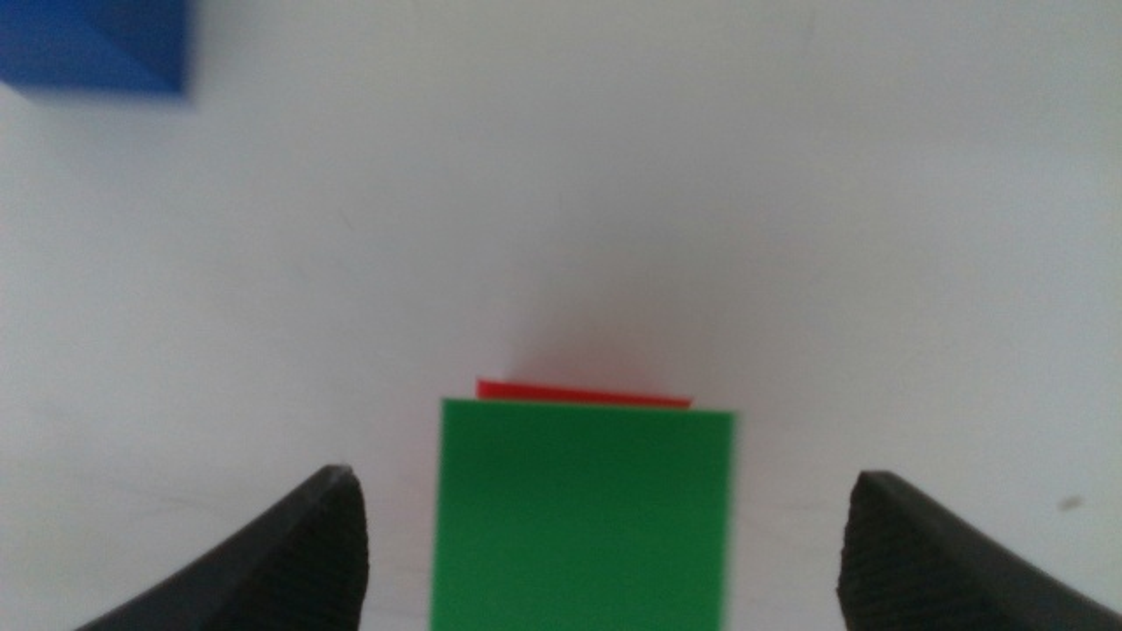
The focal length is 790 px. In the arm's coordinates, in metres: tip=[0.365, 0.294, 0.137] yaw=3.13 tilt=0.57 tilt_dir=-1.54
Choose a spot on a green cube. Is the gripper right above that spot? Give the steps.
Green cube: at (582, 507)
Going straight down, the gripper lands at: (597, 527)
Error right in the picture ≈ -0.002 m
Error up in the picture ≈ 0.004 m
Picture right, in the arm's axes = (cos(yaw), sin(yaw)) = (cos(3.13), sin(3.13)) = (-1.000, 0.012)
Picture up, in the arm's axes = (-sin(yaw), cos(yaw)) = (-0.012, -1.000)
Move = error right × picture right + error up × picture up = -0.002 × (-1.000, 0.012) + 0.004 × (-0.012, -1.000) = (0.002, -0.004) m
New position = tip + move = (0.365, 0.294) + (0.002, -0.004) = (0.367, 0.290) m
Distance to move = √(0.002² + (-0.004)²) = 0.004 m
Lined up (within 0.02 m)? 0.004 < 0.02, so yes
